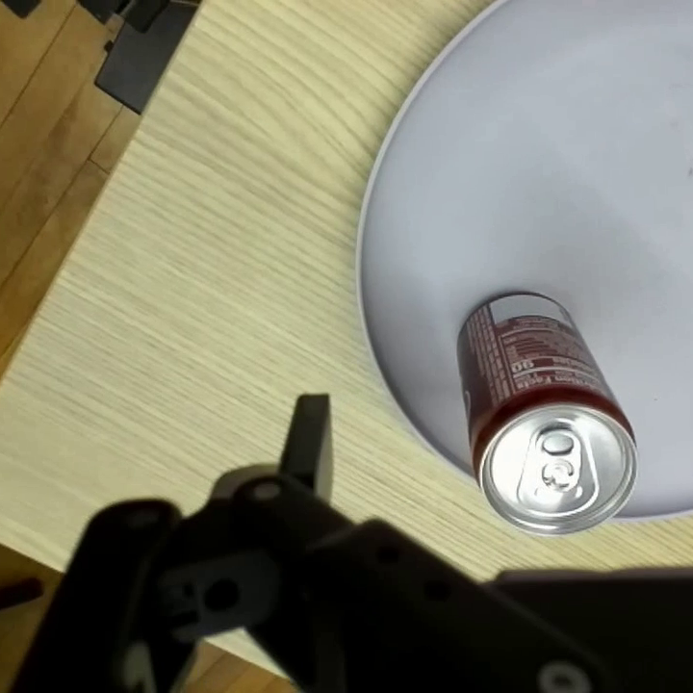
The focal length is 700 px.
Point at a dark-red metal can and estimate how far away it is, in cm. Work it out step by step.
Location: (545, 404)
Edge pixels: (471, 451), (603, 379)
Apparent span = √((603 - 471)² + (451 - 379)²) = 150 px
Physical span ≈ 5.3 cm
Distance = focal length × physical span / apparent span = 700 × 5.3 / 150 = 24.7 cm
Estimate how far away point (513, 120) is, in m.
0.294
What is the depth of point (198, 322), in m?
0.333
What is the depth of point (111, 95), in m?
0.924
